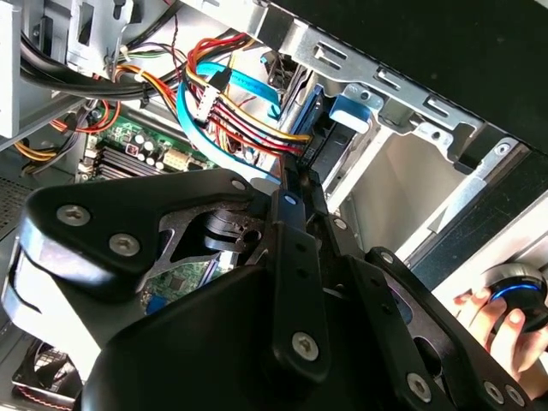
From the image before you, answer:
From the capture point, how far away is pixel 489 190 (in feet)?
0.464

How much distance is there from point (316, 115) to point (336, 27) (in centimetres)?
4.4

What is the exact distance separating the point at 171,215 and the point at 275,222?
0.104 feet

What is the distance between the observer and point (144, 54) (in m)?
0.270

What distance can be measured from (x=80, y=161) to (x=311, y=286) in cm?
34.2

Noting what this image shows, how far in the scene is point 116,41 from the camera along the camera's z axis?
23.0 centimetres

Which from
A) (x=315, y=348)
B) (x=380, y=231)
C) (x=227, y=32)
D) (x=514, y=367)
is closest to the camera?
(x=315, y=348)

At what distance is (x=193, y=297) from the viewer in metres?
0.074

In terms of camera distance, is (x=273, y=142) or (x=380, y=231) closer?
(x=273, y=142)

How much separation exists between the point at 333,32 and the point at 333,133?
0.050 meters

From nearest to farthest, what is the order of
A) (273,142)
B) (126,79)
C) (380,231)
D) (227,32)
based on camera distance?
(273,142)
(227,32)
(380,231)
(126,79)

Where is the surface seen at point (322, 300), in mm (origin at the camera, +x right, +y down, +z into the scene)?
(11, 22, 78)

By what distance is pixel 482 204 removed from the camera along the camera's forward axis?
0.144 meters

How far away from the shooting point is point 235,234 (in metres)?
0.113

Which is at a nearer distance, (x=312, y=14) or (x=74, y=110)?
(x=312, y=14)

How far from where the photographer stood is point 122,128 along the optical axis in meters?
0.314

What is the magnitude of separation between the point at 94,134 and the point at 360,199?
0.255 meters

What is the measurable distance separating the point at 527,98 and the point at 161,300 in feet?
1.427

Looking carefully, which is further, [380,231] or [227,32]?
[380,231]

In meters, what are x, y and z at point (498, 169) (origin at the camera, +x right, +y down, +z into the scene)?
(0.094, -0.014, 0.139)

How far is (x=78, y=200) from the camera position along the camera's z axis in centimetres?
7.7

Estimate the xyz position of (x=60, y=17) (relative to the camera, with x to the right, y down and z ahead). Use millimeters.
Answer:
(-171, -150, 271)

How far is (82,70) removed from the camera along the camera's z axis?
251 mm
